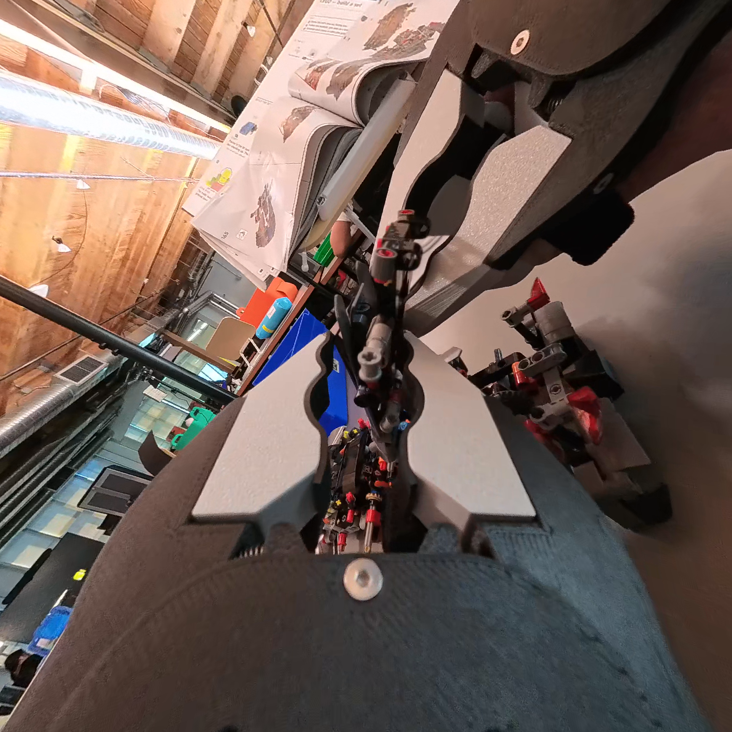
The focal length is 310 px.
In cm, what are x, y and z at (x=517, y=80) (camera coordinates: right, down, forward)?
(5.6, -10.5, 11.3)

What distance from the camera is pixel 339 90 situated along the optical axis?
390mm

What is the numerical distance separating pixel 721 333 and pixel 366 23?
624 mm

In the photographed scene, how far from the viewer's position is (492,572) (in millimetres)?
50

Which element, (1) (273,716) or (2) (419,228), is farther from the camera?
(2) (419,228)

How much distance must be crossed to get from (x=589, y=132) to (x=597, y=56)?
16 millimetres

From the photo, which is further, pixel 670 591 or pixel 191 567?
pixel 670 591

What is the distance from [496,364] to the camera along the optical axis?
0.592 ft

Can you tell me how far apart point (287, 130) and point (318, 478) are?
0.49 metres

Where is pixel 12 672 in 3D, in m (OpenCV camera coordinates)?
(-4.095, 3.548, 3.557)

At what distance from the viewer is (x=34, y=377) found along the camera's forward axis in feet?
16.11

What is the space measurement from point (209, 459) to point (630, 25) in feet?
0.48

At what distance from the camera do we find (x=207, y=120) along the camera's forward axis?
3.17 meters

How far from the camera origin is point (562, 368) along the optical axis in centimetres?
14.4

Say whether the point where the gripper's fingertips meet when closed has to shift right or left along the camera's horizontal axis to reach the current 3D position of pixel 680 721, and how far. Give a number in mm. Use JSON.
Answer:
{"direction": "right", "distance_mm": 40}

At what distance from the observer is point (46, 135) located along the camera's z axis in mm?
2679

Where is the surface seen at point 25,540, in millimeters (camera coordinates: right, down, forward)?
(-5523, 2834, 4979)

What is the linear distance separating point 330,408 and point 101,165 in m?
5.14

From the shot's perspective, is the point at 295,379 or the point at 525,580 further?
the point at 295,379

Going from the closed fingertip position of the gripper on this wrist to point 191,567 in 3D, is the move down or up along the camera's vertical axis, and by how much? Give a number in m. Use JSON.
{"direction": "down", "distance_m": 0.051}

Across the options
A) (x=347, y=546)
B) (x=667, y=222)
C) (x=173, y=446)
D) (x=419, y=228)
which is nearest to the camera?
(x=419, y=228)

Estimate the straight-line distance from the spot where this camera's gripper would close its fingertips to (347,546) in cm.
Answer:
20.2

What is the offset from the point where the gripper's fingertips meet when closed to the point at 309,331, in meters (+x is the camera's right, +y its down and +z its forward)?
(-0.097, -0.044, 0.372)

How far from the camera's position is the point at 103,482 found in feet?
4.21

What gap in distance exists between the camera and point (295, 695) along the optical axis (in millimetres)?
38

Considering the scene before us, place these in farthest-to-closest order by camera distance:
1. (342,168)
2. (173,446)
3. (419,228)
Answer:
1. (173,446)
2. (342,168)
3. (419,228)

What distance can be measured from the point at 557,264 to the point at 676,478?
0.17 m
